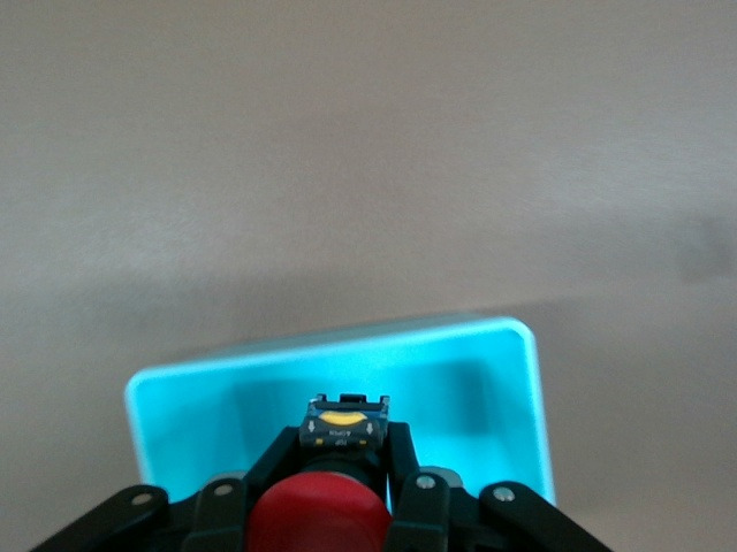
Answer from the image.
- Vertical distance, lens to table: 22.1 centimeters
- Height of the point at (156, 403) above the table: 6.0 centimeters
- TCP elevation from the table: 6.3 centimeters
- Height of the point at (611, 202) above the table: 0.0 centimeters
